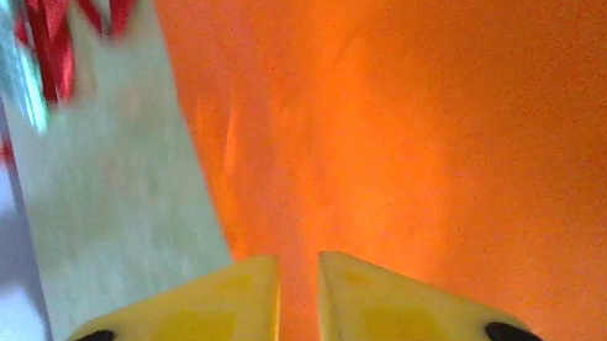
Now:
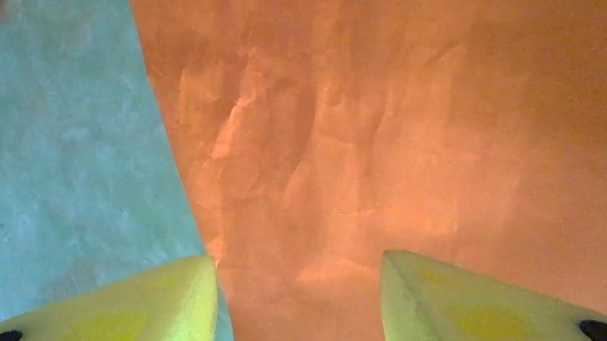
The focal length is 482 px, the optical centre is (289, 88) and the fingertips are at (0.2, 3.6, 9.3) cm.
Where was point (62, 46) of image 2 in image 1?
[121, 115]
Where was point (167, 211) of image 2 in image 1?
[213, 253]
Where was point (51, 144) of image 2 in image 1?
[124, 205]
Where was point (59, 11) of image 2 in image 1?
[115, 85]
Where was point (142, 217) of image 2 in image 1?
[196, 261]
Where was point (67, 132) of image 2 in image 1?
[133, 192]
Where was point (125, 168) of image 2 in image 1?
[178, 217]
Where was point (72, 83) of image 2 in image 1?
[131, 147]
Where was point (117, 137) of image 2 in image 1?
[170, 190]
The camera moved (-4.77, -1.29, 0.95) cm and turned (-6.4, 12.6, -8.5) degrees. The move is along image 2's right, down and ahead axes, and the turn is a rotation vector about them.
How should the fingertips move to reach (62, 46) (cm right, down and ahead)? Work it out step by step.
Match in image 1: (121, 115)
Lens distortion: small
Without the rotation = (121, 115) rotated by (6.4, -12.6, 8.5) degrees = (-9, 25)
Shift in x = -9 - 62 = -71 px
Pixels from centre = -9 - 289 = -298 px
Depth = (focal length * move right - pixels from centre * move ahead) / shift = (482 * (-4.77) - (-298) * 0.95) / (-71) = (-2299.14 - (-283.1)) / (-71) = -2016.04 / (-71) = 28.4 cm
Right of the camera ~ -13.6 cm
Down from the camera ~ -2.5 cm
From the fingertips = (right, down, depth) - fingertips = (-13.6, -2.5, 28.4) - (0.2, 3.6, 9.3) = (-13.8, -6.1, 19.1) cm
If I closed now, would that point be between the fingertips? no
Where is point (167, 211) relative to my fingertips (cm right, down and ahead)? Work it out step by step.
Match in image 1: (213, 253)
Lens distortion: small
Without the rotation = (213, 253) rotated by (6.4, -12.6, 8.5) degrees = (82, 182)
Shift in x = 82 - 167 = -85 px
Pixels from centre = 82 - 289 = -207 px
Depth = (focal length * move right - pixels from centre * move ahead) / shift = (482 * (-4.77) - (-207) * 0.95) / (-85) = (-2299.14 - (-196.65)) / (-85) = -2102.49 / (-85) = 24.7 cm
Right of the camera = (x - centre x) * depth / focal length = (167 - 289) * 24.7 / 482 = -6.3 cm
Down from the camera = (y - centre y) * depth / focal length = (211 - 88) * 24.7 / 482 = 6.3 cm
From the fingertips = (right, down, depth) - fingertips = (-6.3, 6.3, 24.7) - (0.2, 3.6, 9.3) = (-6.5, 2.7, 15.4) cm
If I closed now, would that point be between the fingertips? no
